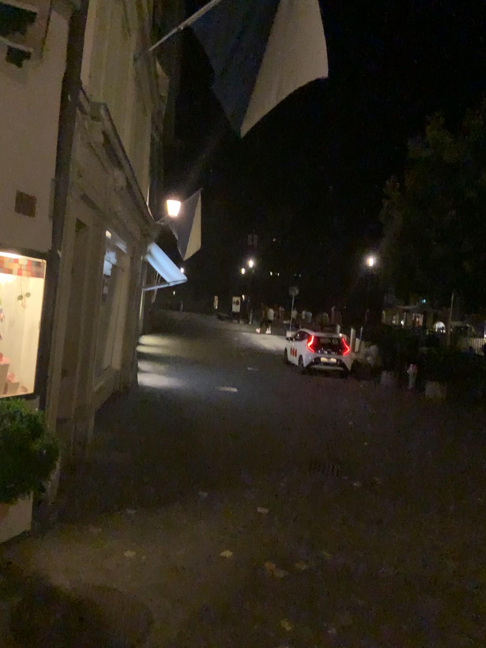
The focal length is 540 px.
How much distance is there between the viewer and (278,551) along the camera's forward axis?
12.6ft

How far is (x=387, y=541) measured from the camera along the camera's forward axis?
4219 millimetres

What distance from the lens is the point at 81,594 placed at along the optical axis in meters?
2.97

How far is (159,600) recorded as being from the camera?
9.91 ft

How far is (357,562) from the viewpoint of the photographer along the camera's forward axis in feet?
12.5

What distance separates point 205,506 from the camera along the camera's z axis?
4.62 metres

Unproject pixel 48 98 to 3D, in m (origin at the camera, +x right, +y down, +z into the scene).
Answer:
(-1.28, -1.44, 3.57)

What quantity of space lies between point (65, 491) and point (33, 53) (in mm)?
3390

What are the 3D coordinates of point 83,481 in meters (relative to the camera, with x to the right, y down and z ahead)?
(-1.45, 1.50, 4.93)

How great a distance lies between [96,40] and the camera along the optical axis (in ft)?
15.0

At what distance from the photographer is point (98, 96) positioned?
183 inches

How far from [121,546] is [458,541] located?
2.68 meters

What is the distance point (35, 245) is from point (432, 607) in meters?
3.41

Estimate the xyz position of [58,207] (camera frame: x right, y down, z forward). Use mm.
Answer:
(-1289, -766, 3775)

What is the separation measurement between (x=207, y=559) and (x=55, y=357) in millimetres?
1932

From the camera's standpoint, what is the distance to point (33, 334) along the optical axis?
12.2ft
